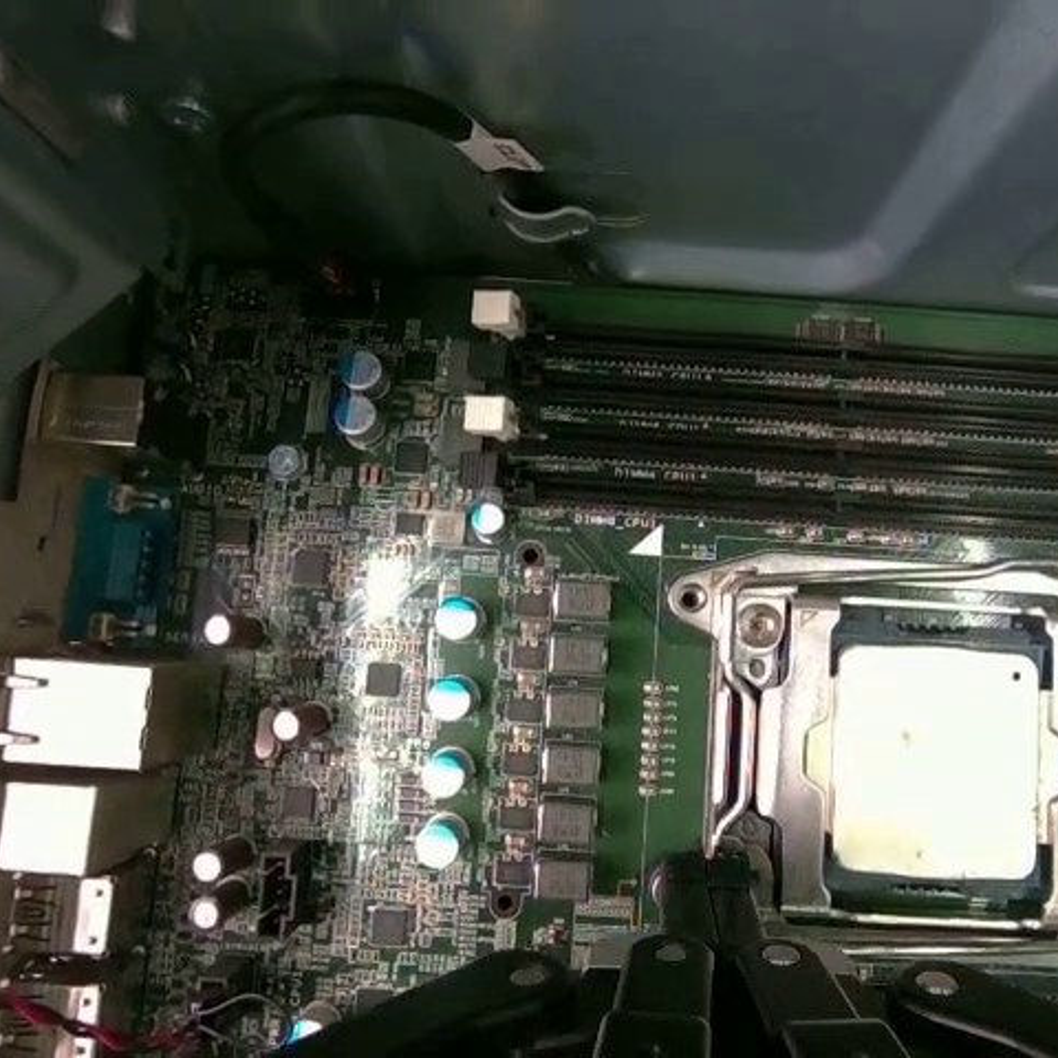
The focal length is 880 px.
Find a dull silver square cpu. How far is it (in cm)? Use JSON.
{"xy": [937, 765], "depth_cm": 16.1}
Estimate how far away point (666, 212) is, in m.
0.159
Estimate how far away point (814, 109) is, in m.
0.126
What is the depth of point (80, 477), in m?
0.158
